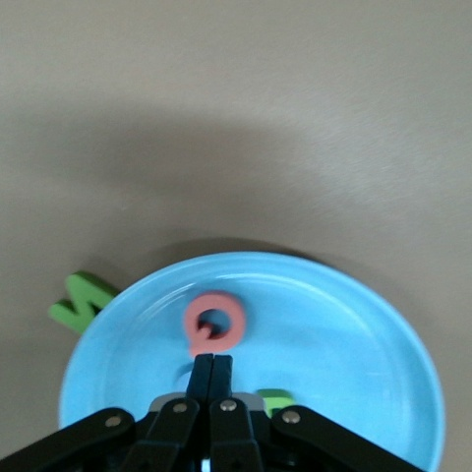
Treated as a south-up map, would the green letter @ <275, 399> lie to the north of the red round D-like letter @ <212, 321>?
yes
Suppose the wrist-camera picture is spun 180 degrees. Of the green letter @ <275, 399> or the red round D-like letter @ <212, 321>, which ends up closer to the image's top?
the green letter
